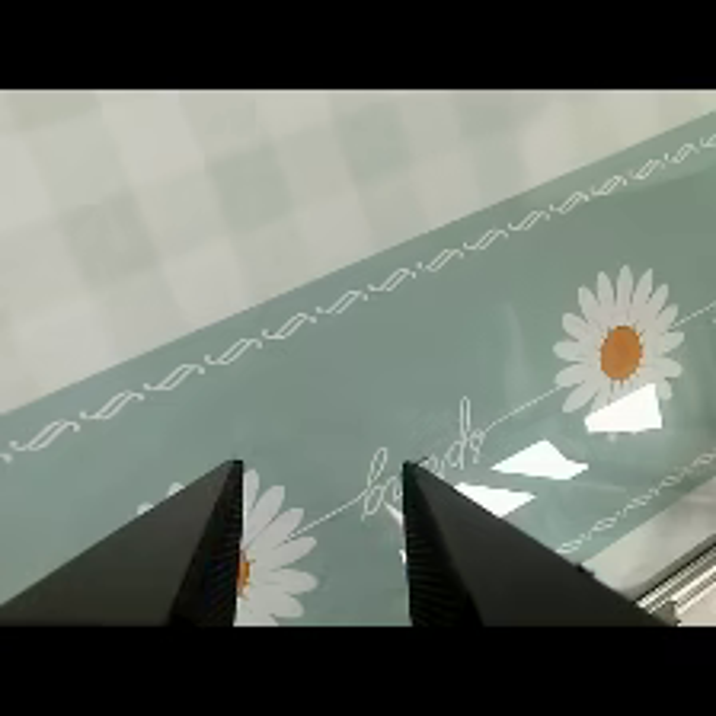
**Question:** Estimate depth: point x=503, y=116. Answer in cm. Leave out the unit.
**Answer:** 45.9

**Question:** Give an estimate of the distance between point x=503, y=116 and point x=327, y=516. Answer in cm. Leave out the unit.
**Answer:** 25.9

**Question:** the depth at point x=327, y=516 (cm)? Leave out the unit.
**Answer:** 44.5

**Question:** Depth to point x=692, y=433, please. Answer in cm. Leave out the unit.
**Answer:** 57.0

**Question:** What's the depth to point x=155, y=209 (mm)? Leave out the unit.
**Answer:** 381

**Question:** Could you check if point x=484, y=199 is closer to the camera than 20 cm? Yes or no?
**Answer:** No.

